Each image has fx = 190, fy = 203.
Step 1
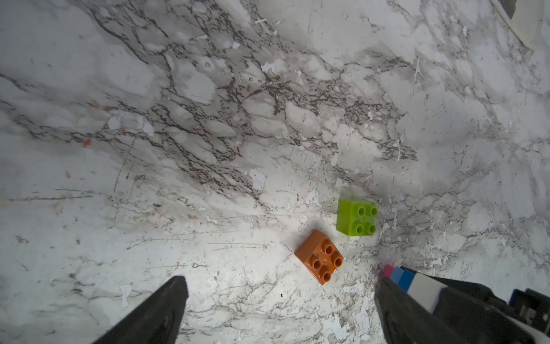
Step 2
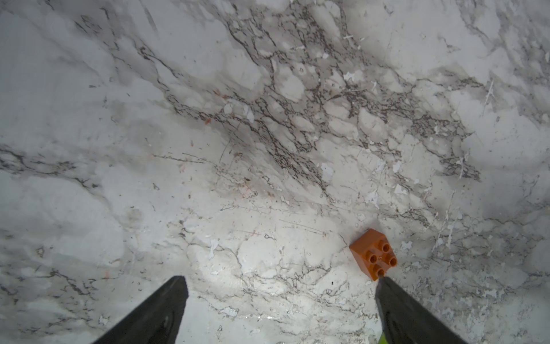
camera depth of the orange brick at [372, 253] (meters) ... 0.182
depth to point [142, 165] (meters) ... 0.153
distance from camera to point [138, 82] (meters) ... 0.149
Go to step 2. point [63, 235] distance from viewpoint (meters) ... 0.144
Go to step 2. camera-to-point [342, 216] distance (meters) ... 0.197
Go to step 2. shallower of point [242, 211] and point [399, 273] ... point [242, 211]
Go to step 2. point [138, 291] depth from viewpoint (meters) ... 0.158
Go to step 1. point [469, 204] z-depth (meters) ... 0.289
